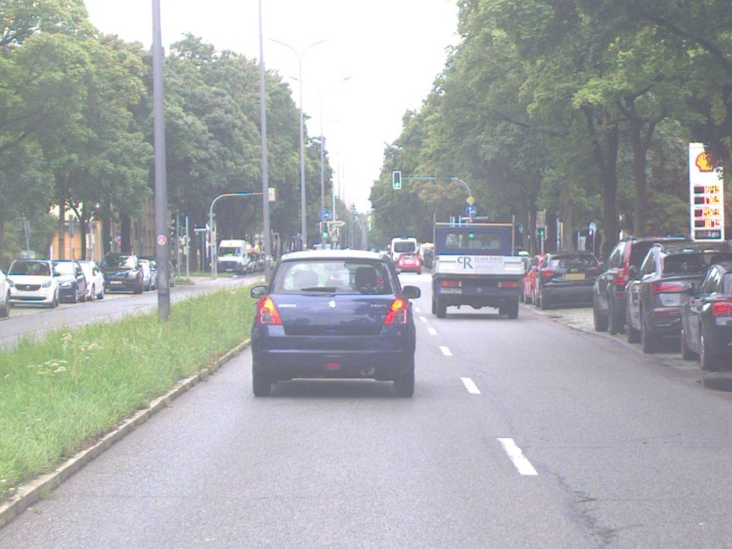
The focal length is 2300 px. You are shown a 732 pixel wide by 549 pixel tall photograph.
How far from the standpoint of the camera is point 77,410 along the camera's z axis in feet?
53.3

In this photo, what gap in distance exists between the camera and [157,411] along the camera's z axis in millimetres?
20013

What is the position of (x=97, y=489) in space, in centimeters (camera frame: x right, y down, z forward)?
(-169, 134, 1449)

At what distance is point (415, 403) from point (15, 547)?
1113 cm

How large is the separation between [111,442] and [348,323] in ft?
19.4

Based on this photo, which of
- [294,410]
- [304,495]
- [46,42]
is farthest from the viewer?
[46,42]

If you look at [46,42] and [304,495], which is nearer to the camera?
[304,495]

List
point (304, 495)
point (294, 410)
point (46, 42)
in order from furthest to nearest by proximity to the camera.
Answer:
point (46, 42) > point (294, 410) > point (304, 495)

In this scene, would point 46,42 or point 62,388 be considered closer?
point 62,388

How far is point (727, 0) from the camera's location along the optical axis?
145 feet

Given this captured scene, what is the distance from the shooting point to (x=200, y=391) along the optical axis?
941 inches

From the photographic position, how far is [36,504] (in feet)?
42.9

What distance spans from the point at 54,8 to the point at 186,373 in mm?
50695

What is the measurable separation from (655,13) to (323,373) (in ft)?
57.6

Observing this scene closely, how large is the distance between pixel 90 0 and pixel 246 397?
52.4 meters

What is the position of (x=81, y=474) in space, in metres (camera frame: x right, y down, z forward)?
(-1.83, 1.28, 14.81)

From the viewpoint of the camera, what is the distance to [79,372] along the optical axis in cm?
1790

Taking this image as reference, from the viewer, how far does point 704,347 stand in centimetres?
3264

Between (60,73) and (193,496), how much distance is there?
2311 inches

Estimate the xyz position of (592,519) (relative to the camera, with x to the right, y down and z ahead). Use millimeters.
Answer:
(1296, 1389, 13160)

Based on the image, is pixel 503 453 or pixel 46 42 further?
pixel 46 42

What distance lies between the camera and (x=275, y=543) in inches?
475

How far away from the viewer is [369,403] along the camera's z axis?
22701 mm
